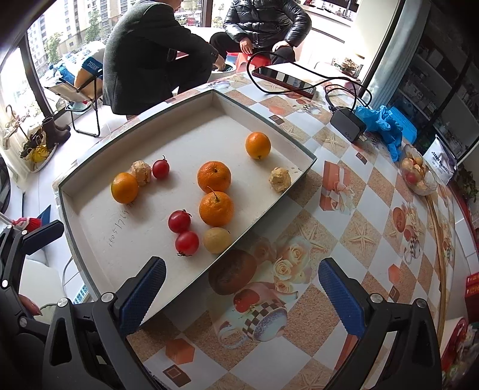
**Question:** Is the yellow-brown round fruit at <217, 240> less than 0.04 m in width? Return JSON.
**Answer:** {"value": true}

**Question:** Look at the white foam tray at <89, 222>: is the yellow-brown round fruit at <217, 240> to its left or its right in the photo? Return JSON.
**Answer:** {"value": "right"}

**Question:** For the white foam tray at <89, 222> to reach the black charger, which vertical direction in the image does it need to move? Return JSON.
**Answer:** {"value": "up"}

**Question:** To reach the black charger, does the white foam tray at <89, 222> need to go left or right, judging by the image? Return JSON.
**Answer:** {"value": "right"}

